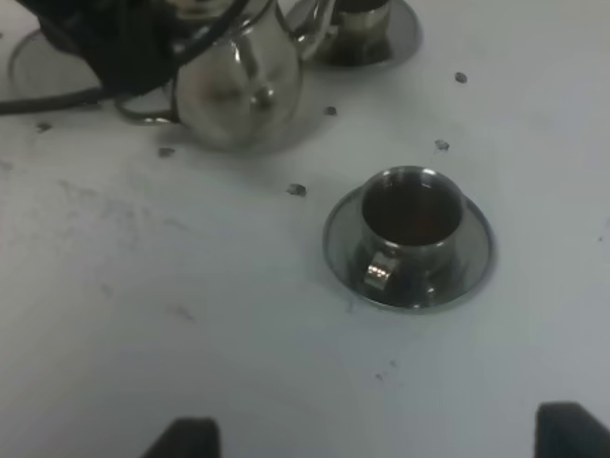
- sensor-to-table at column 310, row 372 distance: 41.4 cm
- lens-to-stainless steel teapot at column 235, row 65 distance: 46.2 cm
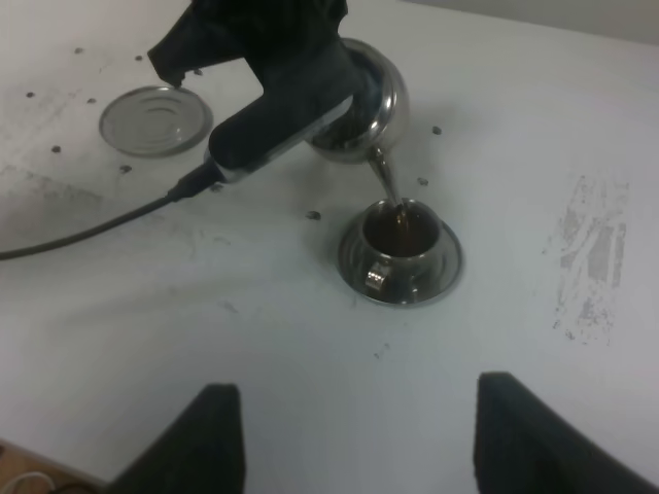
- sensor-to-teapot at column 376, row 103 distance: 35.7 cm
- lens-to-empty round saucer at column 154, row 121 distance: 57.0 cm
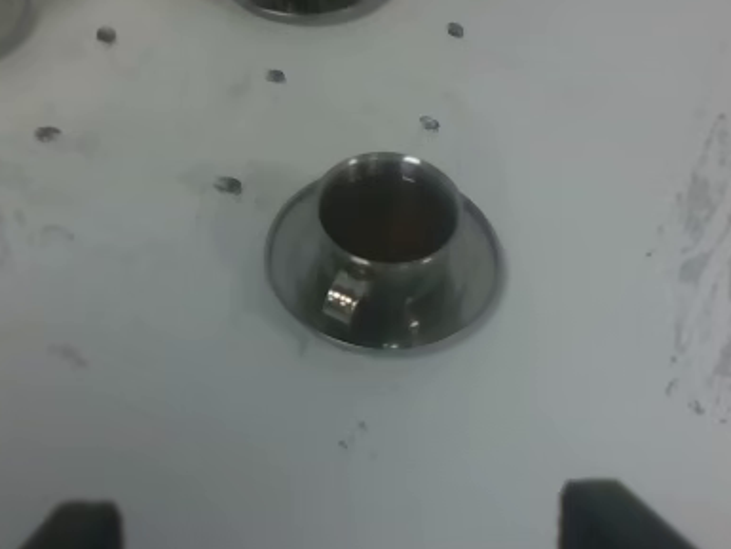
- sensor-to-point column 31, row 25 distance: 55.5 cm
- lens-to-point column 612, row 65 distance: 55.9 cm
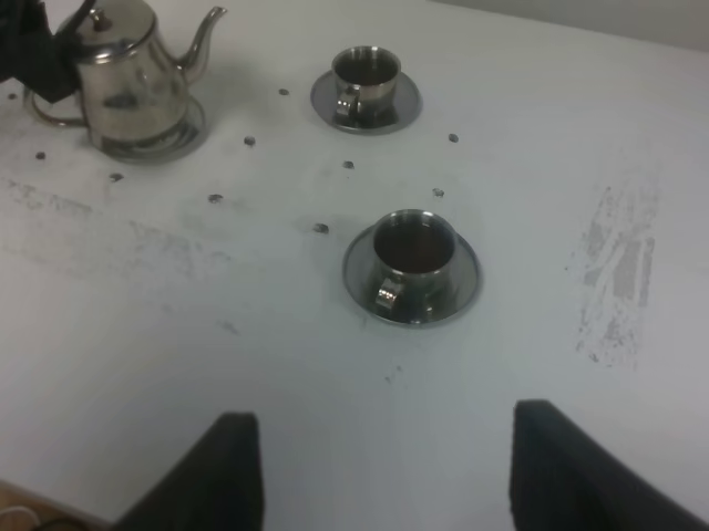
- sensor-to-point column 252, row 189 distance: 52.4 cm
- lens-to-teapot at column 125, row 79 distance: 48.0 cm
